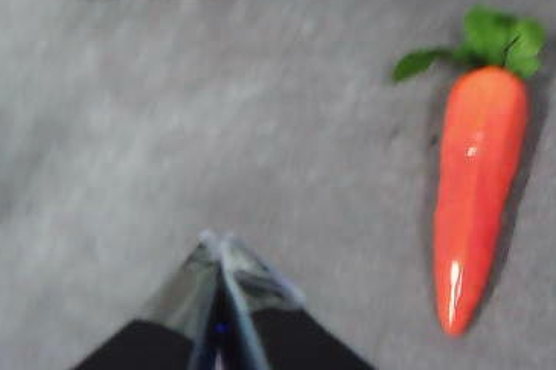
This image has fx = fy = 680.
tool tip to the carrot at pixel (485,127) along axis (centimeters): 20.9
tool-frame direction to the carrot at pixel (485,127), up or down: down
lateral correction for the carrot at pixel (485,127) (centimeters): 13.4 to the right
